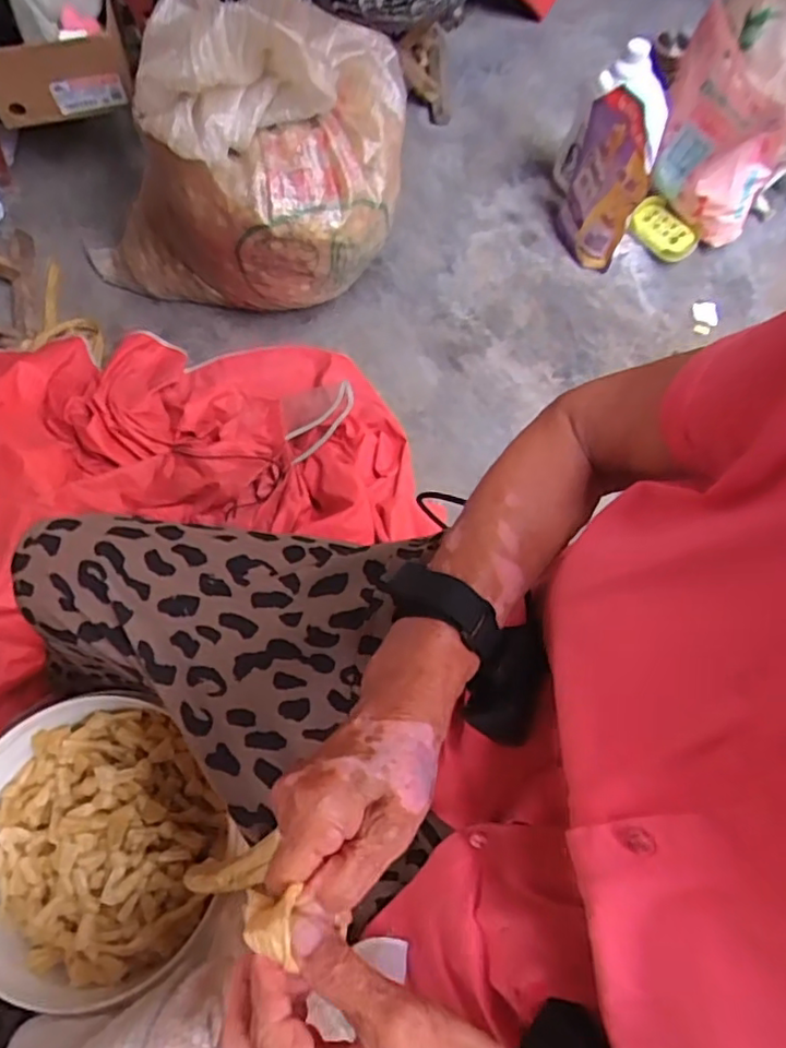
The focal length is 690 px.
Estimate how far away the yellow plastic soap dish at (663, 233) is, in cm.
123.6
